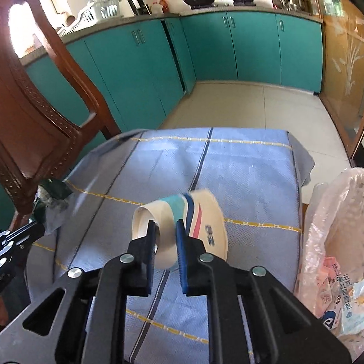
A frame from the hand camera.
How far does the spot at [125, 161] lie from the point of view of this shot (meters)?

0.342 m

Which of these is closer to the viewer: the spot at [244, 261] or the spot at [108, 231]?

the spot at [244, 261]

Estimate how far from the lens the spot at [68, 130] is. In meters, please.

0.270 m

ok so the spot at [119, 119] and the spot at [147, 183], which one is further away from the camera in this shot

the spot at [119, 119]

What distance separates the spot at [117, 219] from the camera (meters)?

0.256 m

